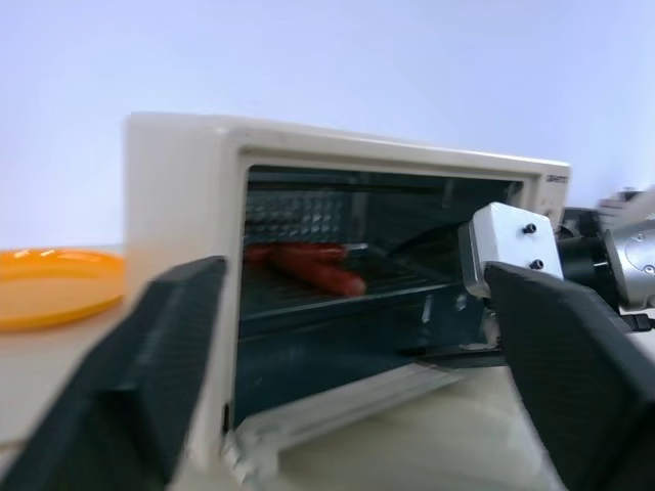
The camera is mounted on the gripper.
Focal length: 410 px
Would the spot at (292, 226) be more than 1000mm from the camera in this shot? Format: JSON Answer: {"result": false}
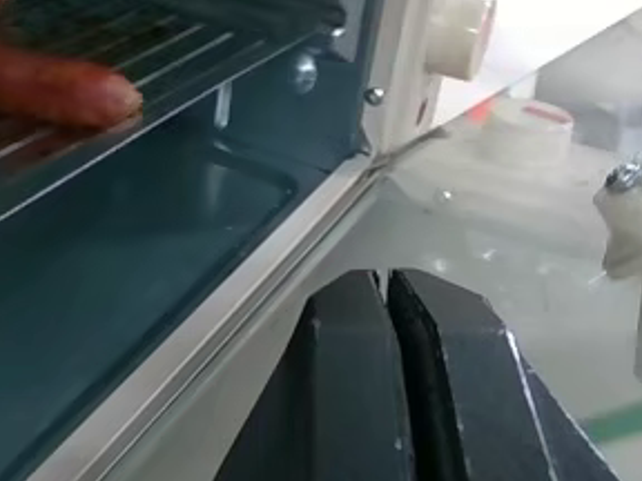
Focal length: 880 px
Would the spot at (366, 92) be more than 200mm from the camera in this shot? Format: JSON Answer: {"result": true}
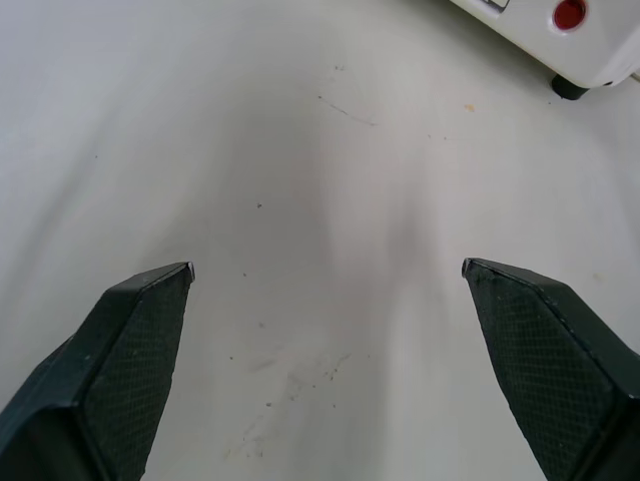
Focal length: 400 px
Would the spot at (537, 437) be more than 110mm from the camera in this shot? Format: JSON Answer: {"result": false}
